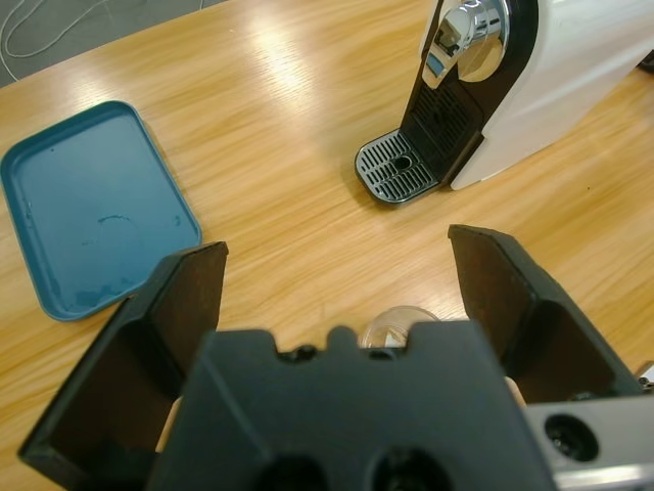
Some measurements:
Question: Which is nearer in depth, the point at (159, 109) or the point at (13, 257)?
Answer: point at (13, 257)

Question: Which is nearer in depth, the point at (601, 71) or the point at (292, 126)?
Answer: point at (601, 71)

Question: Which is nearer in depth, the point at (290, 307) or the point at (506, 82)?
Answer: point at (506, 82)

